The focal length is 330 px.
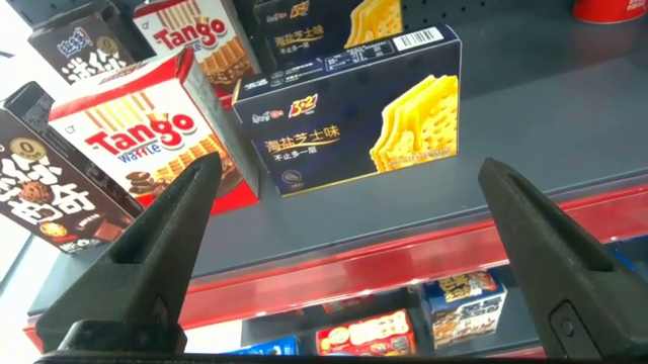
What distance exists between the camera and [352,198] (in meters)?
0.28

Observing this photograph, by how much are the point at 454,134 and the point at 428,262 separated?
105 mm

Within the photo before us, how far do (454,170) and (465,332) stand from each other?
0.37m

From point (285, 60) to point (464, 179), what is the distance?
0.26m

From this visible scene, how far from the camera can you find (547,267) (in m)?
0.09

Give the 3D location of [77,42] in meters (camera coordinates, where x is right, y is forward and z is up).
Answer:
(-0.274, 0.357, 0.157)

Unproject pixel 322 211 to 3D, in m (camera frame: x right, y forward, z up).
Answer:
(-0.002, 0.281, -0.023)

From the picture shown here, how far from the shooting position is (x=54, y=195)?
273 mm

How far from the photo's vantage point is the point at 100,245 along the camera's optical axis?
0.32m

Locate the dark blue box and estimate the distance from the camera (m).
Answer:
[348, 120], 0.251 m

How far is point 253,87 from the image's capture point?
24.1cm

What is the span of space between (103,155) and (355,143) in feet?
0.62

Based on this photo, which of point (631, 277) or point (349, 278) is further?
point (349, 278)

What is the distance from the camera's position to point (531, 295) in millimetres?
93

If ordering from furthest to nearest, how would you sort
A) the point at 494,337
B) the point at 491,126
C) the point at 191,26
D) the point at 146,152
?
the point at 494,337 > the point at 191,26 > the point at 491,126 > the point at 146,152

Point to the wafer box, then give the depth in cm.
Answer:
(133, 131), 22.5 cm

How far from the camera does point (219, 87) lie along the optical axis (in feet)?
1.33

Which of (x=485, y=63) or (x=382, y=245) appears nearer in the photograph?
(x=382, y=245)

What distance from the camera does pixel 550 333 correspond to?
0.09 m
